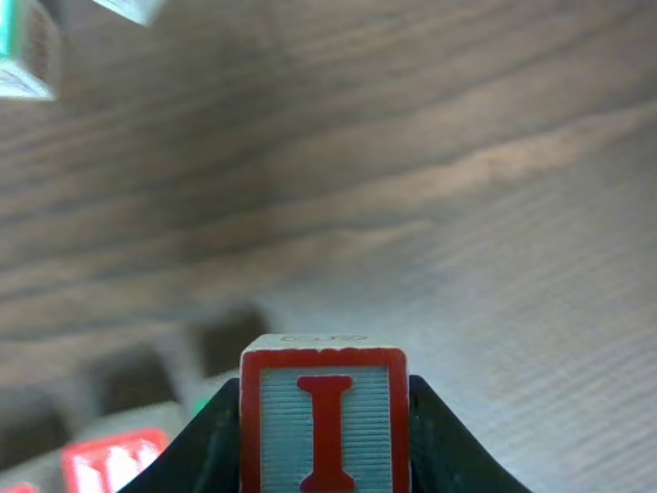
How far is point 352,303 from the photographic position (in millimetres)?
179

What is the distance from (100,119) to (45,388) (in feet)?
0.342

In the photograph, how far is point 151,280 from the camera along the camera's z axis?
169mm

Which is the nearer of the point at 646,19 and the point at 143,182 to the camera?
the point at 143,182

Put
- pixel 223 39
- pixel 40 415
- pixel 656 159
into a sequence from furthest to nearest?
pixel 656 159 → pixel 223 39 → pixel 40 415

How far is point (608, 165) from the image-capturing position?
199 mm

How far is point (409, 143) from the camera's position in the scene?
188mm

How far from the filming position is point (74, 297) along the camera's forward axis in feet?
0.541

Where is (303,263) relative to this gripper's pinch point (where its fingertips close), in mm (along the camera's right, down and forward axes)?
(-7, -27, 83)

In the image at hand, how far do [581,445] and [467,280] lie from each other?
0.085 m

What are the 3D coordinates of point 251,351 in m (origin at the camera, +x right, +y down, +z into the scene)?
(-0.014, 0.019, 0.078)

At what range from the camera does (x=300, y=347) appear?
7.9 centimetres

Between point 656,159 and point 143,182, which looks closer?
point 143,182

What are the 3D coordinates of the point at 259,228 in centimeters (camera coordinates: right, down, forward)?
(-2.8, -0.7, 17.6)

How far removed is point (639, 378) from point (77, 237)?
240 mm

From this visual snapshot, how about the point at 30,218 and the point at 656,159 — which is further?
the point at 656,159

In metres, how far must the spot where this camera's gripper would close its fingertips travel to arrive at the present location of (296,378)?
0.021

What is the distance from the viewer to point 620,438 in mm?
190

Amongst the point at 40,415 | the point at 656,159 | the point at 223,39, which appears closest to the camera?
the point at 40,415

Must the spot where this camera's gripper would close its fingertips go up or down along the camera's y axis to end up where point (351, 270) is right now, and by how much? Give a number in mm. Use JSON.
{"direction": "up", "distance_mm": 24}

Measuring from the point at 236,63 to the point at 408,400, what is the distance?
0.153 m

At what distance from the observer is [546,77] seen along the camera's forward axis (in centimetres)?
19.9

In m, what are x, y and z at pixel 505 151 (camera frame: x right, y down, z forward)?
(0.076, -0.041, 0.193)

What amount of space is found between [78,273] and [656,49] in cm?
26.9

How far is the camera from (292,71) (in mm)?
183

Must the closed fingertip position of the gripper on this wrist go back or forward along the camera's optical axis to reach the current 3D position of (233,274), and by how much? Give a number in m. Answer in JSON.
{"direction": "forward", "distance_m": 0.078}

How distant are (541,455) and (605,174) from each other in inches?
4.88
